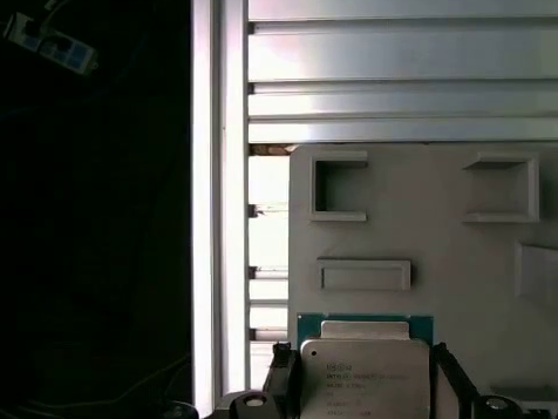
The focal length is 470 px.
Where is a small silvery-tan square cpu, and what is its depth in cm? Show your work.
Pixel: (365, 396)
Opposite edges: (303, 395), (429, 395)
Span in the image = 429 - 303 = 126 px
Actual span: about 4.1 cm
Depth = focal length * actual span / span in the image = 470 * 4.1 / 126 = 15.3 cm
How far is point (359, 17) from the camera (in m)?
0.30
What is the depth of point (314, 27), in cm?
30.2
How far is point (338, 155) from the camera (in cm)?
25.8
